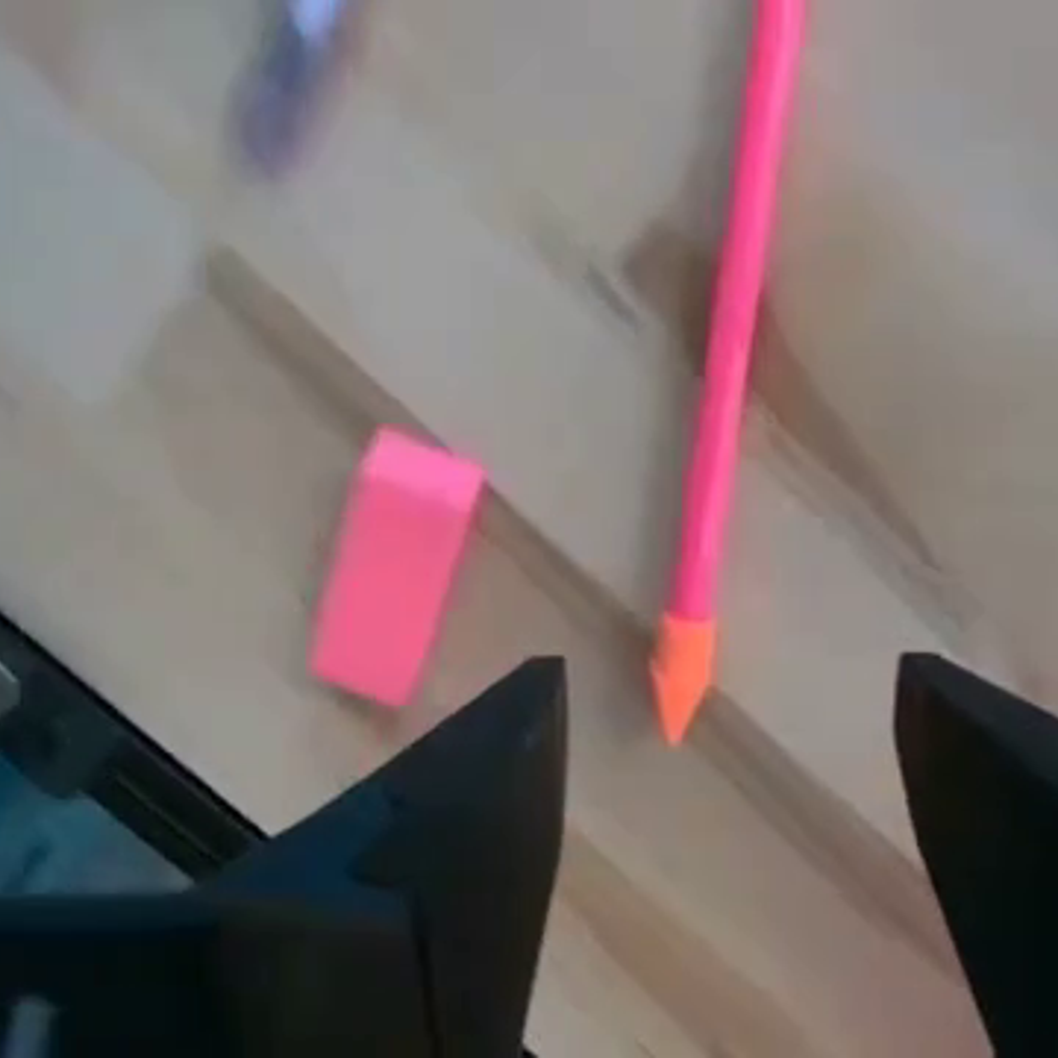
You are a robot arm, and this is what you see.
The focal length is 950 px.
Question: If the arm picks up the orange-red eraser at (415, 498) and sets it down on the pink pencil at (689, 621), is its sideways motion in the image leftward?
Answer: no

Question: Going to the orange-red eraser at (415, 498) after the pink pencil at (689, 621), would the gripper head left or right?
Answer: left

